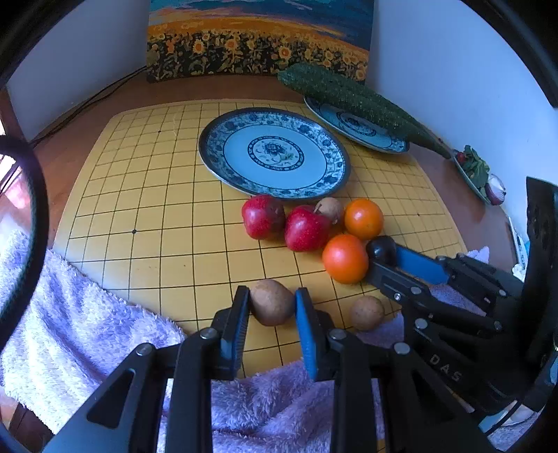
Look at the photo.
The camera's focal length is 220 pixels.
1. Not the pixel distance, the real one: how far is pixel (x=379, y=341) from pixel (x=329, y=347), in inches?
2.5in
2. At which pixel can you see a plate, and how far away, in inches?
(x=223, y=174), 6.4in
